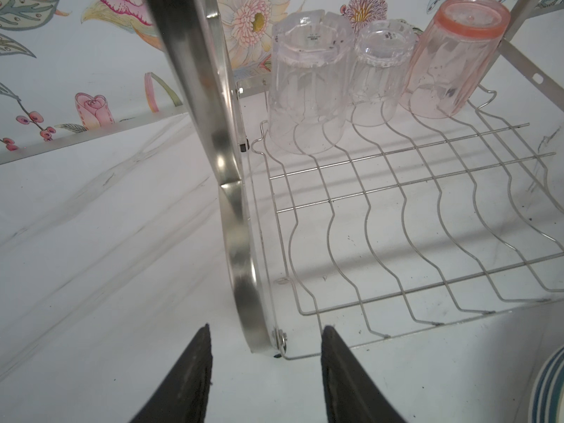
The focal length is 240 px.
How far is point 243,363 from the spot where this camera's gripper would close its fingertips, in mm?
143

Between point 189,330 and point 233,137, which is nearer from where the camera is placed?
point 233,137

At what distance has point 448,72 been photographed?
22.9cm

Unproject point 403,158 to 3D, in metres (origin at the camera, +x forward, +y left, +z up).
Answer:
(0.297, -0.145, 0.060)

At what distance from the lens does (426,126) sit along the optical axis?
1.045ft

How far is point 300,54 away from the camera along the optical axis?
18.6 cm

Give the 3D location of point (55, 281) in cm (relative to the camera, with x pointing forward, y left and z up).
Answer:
(24.3, 24.5, -7.1)

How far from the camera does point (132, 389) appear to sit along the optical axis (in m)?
0.20

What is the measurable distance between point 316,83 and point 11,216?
394mm

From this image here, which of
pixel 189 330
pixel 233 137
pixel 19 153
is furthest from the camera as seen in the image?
pixel 19 153

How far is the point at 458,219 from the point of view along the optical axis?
0.866 ft

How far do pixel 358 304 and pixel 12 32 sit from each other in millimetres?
481

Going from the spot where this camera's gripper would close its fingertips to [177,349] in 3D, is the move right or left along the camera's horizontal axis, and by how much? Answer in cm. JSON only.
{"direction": "left", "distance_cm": 9.0}

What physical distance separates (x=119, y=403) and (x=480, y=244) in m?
0.36

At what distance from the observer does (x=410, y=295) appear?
0.23 meters

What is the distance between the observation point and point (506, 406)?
0.659 ft

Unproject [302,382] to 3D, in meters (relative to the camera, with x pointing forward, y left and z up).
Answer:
(0.206, -0.017, -0.135)

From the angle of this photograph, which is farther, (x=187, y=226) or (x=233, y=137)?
(x=187, y=226)

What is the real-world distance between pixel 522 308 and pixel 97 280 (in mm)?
414

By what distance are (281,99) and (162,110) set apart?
0.898 ft

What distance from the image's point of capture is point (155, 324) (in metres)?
0.23

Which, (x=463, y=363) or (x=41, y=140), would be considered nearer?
(x=463, y=363)

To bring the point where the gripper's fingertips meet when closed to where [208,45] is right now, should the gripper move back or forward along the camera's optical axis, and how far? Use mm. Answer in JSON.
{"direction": "back", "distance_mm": 32}

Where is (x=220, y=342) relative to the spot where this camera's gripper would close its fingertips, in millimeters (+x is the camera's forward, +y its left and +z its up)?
(124, 50, -64)

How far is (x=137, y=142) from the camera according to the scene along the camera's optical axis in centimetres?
32.9

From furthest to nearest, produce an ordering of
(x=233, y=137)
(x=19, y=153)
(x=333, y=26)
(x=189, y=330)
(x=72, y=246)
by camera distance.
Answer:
(x=19, y=153), (x=72, y=246), (x=189, y=330), (x=333, y=26), (x=233, y=137)

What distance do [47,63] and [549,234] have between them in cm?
61.2
